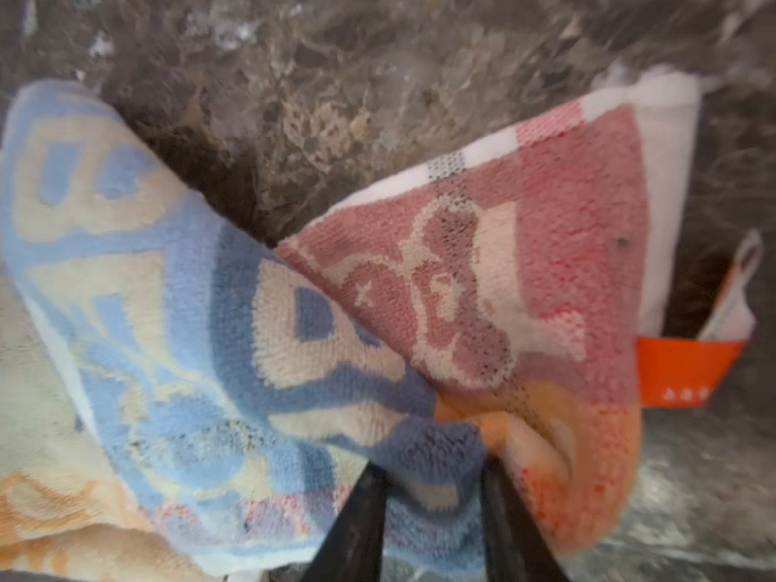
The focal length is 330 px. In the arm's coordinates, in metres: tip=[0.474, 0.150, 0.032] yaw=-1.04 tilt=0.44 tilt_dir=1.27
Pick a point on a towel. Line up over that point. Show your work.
Towel: at (431, 334)
Where the gripper would land: (427, 476)
Gap right in the image ≈ -0.001 m
Gap up in the image ≈ 0.038 m
Image right, in the arm's axes = (cos(yaw), sin(yaw)) = (cos(-1.04), sin(-1.04)) = (0.506, -0.862)
Image up, in the arm's axes = (-sin(yaw), cos(yaw)) = (0.862, 0.506)
Move = gap right · image right + gap up · image up = -0.001 · (0.506, -0.862) + 0.038 · (0.862, 0.506) = (0.032, 0.020) m
Goal = tip + move = (0.474, 0.150) + (0.032, 0.020) = (0.506, 0.170) m
Distance to move = √(0.032² + 0.020²) = 0.038 m
Lined up to begin with (within 0.02 m)? 0.038 ≥ 0.02, so no
